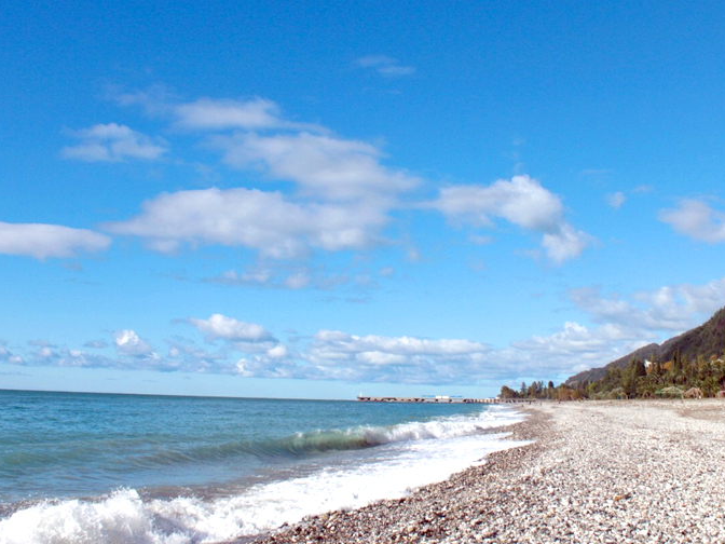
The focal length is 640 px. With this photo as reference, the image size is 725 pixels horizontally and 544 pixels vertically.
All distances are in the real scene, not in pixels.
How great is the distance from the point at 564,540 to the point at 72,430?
1576 inches

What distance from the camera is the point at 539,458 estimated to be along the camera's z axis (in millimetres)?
21750

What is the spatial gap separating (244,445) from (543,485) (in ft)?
65.1

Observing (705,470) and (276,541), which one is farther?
(705,470)

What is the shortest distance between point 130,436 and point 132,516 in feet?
84.3

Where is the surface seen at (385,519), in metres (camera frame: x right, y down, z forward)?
(0.44, 4.58, 11.91)

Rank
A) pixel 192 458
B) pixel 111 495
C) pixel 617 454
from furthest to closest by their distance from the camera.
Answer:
pixel 192 458, pixel 617 454, pixel 111 495

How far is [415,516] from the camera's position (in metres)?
11.8

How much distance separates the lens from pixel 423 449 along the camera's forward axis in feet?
99.5

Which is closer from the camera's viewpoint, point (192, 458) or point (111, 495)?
point (111, 495)

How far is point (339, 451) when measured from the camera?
3201cm

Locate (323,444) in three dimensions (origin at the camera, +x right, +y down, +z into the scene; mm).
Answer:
(-2107, 9338, 35077)

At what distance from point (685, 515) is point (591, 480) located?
4.67m

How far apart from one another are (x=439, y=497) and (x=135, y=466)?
44.8 ft

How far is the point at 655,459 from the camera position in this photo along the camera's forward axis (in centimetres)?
1865

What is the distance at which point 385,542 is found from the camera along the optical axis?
394 inches

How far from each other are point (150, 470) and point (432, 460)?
10.1 m

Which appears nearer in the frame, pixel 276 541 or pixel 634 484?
pixel 276 541

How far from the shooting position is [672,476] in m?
14.7

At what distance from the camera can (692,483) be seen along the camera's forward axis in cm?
1360

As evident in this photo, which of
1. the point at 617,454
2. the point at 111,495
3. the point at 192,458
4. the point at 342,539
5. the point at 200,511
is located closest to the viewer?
the point at 342,539

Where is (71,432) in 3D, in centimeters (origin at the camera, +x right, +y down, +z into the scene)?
(-1760, 973, 3998)

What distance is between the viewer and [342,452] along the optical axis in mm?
31126
